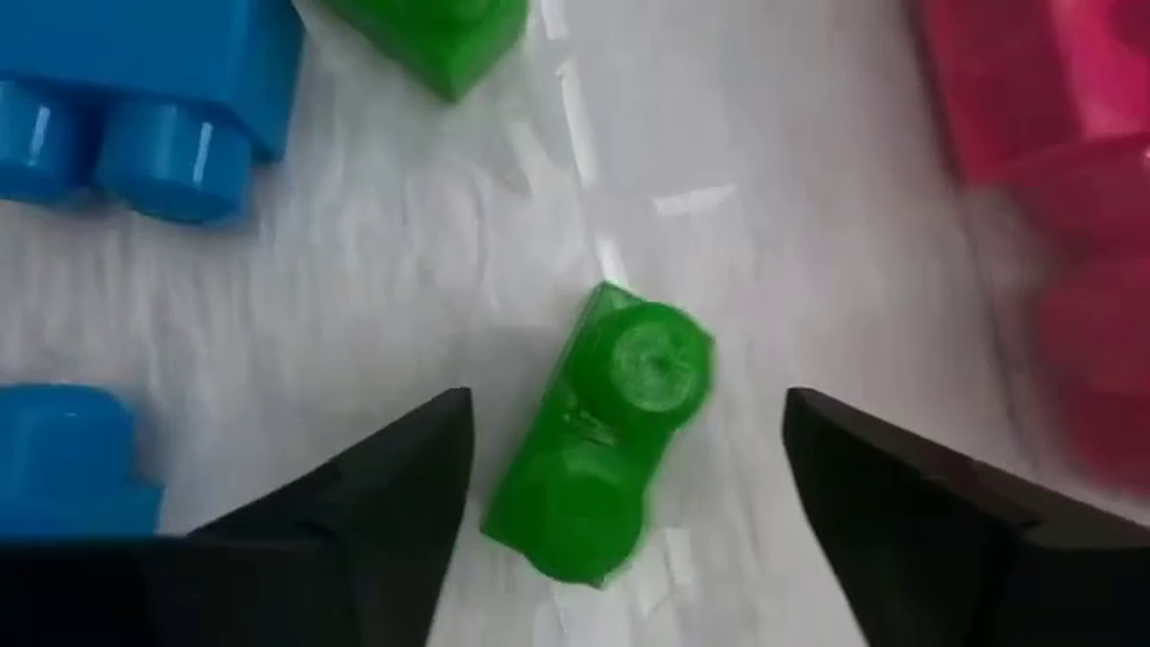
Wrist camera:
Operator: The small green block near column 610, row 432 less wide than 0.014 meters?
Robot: No
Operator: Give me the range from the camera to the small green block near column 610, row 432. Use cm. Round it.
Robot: The depth is 12 centimeters.
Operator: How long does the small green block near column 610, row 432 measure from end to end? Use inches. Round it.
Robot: It's about 2 inches long.
